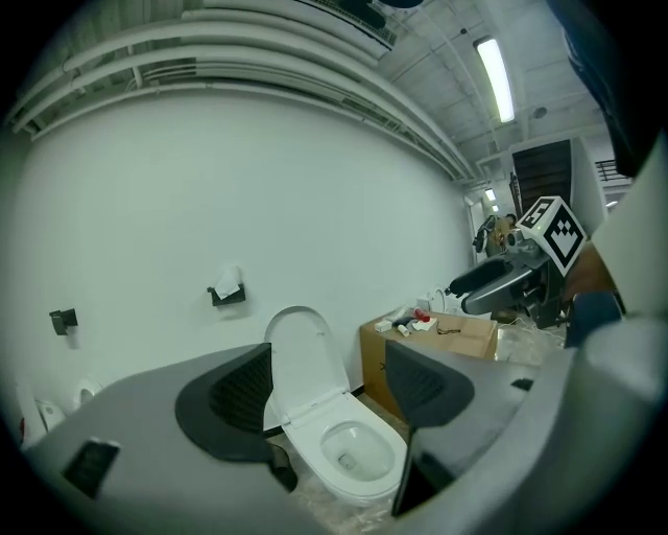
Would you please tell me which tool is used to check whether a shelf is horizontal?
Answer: A spirit level
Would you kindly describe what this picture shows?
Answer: A wide-angle view past gripper jaws shows a white toilet by a white wall, with a brown box holding small items beside it and pipes overhead.
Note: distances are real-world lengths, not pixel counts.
Tell me how far it is between the spot at pixel x=354, y=371 and the spot at pixel x=436, y=199. Roughly is fine.
Answer: 253 centimeters
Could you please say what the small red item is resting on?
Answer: The brown box
Distance, the paper holder at x=232, y=299 to the spot at pixel x=423, y=170? Roughly is fine.
Answer: 269 centimeters
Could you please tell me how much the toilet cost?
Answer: Can't tell from the photo
which of the paper holder at x=232, y=299 and the spot at pixel x=423, y=170 does the camera see from farther away
Answer: the spot at pixel x=423, y=170
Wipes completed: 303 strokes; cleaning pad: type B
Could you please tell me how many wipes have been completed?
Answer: 303 strokes have been completed.
